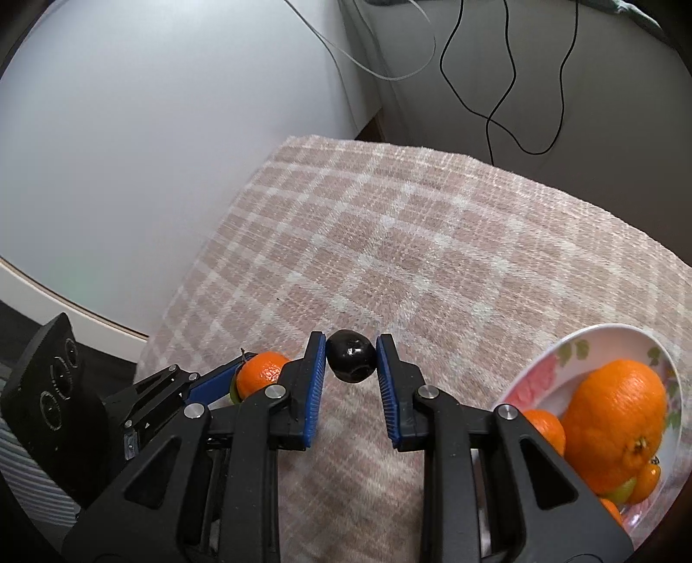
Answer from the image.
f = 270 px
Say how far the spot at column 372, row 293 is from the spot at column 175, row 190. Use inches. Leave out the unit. 10
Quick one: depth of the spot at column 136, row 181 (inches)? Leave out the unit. 8
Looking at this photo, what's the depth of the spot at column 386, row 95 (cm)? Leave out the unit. 48
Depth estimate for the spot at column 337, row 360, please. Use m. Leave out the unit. 0.11
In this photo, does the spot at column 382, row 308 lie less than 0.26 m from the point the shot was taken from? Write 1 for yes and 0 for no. 1
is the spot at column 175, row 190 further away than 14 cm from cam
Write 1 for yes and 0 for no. 1
